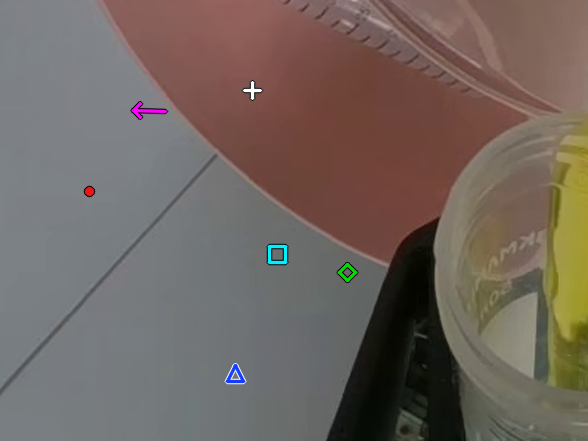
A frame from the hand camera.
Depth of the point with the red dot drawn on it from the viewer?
The camera's distance to the point with the red dot drawn on it comes out to 395 millimetres.
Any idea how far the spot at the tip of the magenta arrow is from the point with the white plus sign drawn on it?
Taking depth into account, the spot at the tip of the magenta arrow and the point with the white plus sign drawn on it are 116 millimetres apart.
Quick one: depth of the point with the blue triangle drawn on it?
The scene depth at the point with the blue triangle drawn on it is 583 millimetres.
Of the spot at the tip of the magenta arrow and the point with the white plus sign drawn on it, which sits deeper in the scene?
Between the spot at the tip of the magenta arrow and the point with the white plus sign drawn on it, the object deeper in the scene is the spot at the tip of the magenta arrow.
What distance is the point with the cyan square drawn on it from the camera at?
Measured from the camera, the point with the cyan square drawn on it is 558 millimetres away.
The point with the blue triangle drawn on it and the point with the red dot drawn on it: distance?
The distance from the point with the blue triangle drawn on it to the point with the red dot drawn on it is 226 millimetres.
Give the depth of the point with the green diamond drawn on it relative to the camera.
The z-distance from the camera to the point with the green diamond drawn on it is 661 millimetres.
